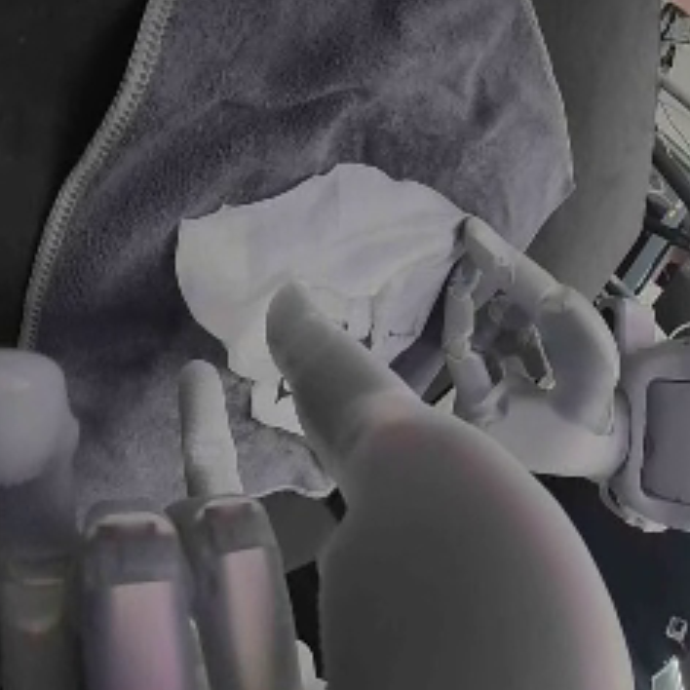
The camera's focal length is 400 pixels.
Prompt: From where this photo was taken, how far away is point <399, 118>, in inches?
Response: 6.5 in

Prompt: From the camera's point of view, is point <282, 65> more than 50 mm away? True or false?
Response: true

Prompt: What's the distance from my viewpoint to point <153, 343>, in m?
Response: 0.144 m

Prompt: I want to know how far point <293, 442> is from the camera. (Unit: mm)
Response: 254 mm

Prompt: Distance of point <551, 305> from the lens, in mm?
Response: 217 mm

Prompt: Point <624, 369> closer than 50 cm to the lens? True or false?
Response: true

